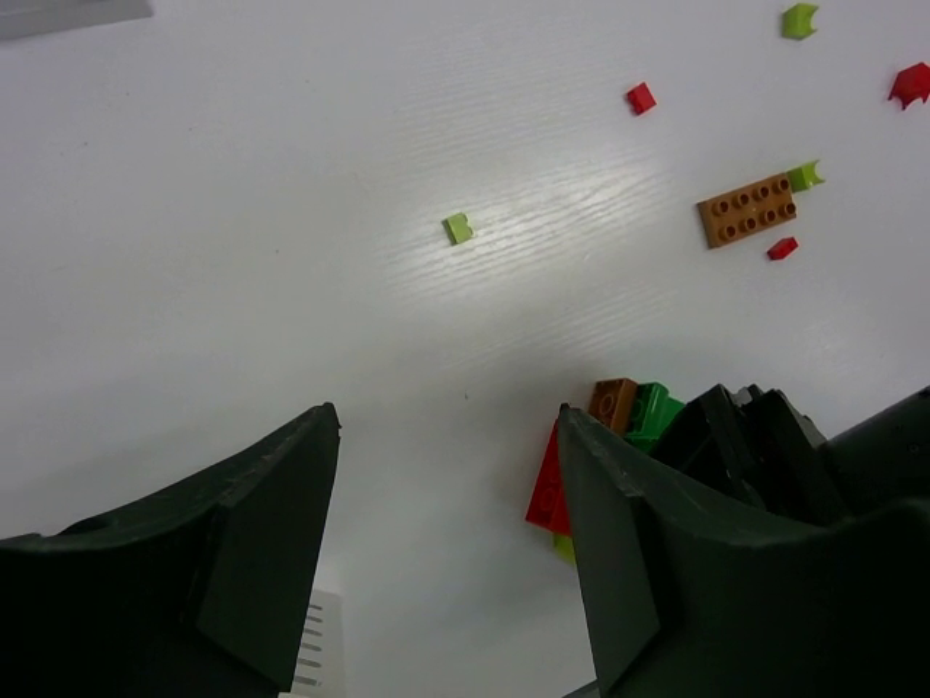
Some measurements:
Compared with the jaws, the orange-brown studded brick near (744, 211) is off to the right.
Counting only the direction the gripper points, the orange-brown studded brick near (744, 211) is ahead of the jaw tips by 0.221m.
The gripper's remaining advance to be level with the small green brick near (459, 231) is 0.180m.
